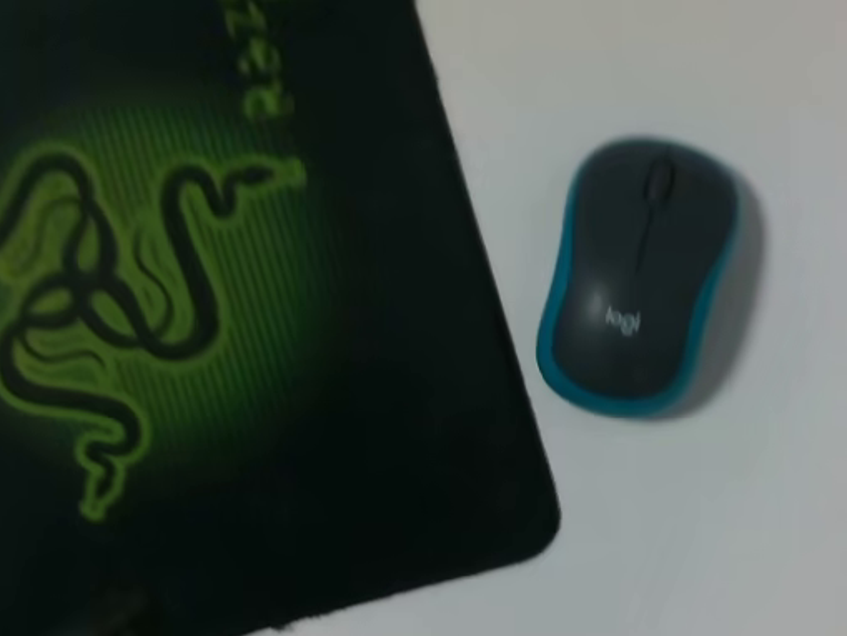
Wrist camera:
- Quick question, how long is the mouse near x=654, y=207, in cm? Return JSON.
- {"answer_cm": 9.3}
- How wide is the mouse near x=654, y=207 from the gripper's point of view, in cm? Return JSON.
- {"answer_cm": 5.1}
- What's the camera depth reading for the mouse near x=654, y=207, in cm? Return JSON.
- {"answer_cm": 32.1}
